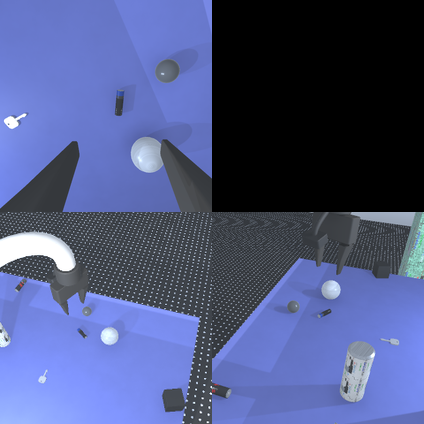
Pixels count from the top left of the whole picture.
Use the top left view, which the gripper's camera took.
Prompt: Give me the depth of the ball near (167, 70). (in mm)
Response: 196 millimeters

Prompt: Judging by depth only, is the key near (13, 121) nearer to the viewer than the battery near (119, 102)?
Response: No

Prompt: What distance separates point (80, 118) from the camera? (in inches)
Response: 11.0 inches

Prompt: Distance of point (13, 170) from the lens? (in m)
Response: 0.340 meters

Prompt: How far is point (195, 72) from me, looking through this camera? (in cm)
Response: 22.8 centimeters

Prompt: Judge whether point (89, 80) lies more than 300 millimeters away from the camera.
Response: No

